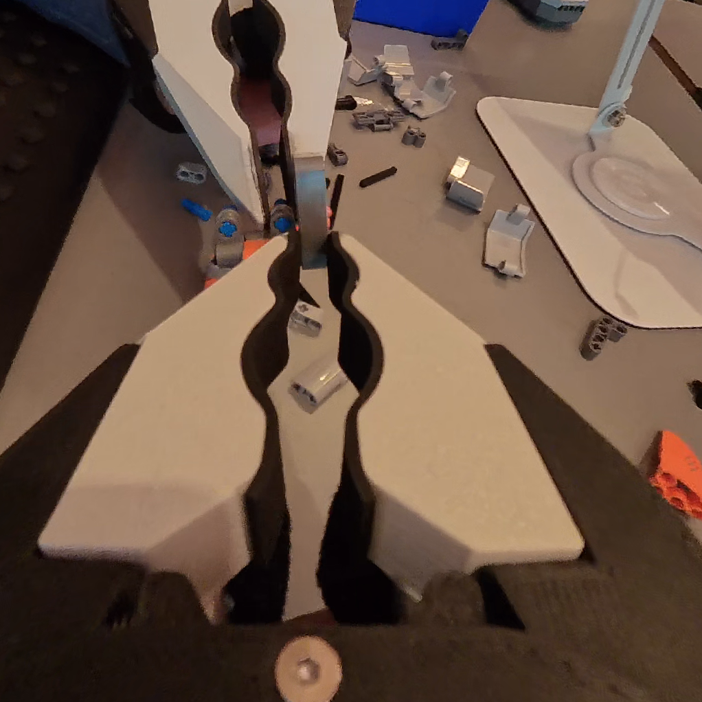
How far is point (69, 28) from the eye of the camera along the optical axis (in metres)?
0.299

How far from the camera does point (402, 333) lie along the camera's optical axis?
98 mm

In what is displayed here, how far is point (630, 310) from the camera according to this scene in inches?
12.79

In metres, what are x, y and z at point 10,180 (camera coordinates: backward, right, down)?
(-0.231, -0.154, -0.078)

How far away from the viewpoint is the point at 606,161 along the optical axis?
0.397 metres

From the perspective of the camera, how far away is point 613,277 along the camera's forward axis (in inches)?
13.31

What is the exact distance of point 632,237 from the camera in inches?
14.44

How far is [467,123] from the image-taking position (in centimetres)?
40.2

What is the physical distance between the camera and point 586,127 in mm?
440

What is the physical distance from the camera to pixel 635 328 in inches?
12.66

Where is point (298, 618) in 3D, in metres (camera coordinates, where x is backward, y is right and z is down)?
(-0.193, -0.019, 0.085)
